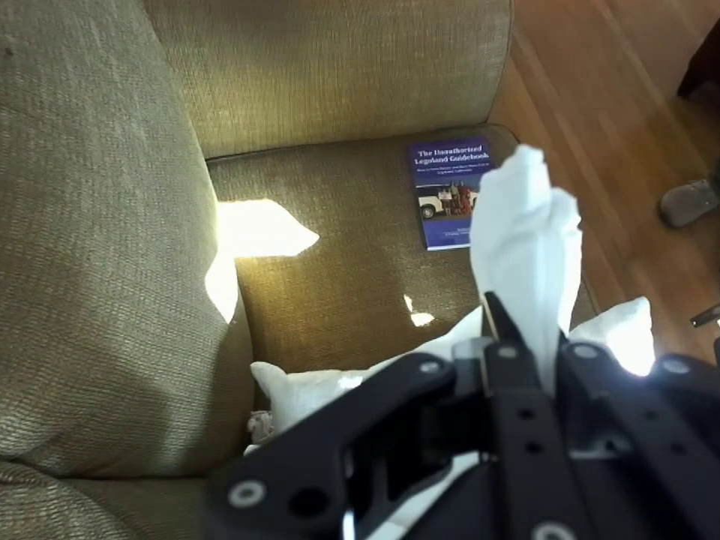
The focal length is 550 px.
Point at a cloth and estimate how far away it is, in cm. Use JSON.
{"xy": [524, 229], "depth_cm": 15.9}
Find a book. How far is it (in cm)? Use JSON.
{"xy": [451, 163], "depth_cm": 100.8}
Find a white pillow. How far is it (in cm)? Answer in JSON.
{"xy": [618, 328], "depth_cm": 62.0}
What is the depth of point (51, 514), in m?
0.398
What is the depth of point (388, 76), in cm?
93.4
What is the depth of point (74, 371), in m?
0.455
